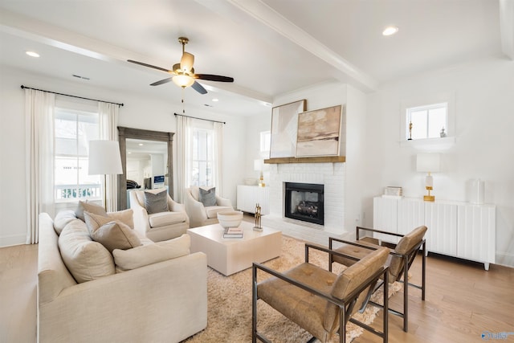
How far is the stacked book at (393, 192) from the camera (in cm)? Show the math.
Endpoints: (383, 190), (403, 192)
Real size ~ 31.5 cm
Apparent size = sqrt((403 - 383)**2 + (192 - 190)**2) = 20 px
Focal length ~ 230 px
Distance = focal length * real size / apparent size = 230 * 31.5 / 20 = 362.2 cm
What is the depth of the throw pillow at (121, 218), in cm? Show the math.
Endpoints: (107, 213), (133, 213)
Real size ~ 35.0 cm
Apparent size = 133 - 107 = 26 px
Distance = focal length * real size / apparent size = 230 * 35.0 / 26 = 309.6 cm
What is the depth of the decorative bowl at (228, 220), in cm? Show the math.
Endpoints: (217, 217), (243, 217)
Real size ~ 34.1 cm
Apparent size = 243 - 217 = 26 px
Distance = focal length * real size / apparent size = 230 * 34.1 / 26 = 301.7 cm
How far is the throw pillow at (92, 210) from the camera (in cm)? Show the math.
Endpoints: (74, 212), (106, 212)
Real size ~ 35.3 cm
Apparent size = 106 - 74 = 32 px
Distance = focal length * real size / apparent size = 230 * 35.3 / 32 = 253.7 cm
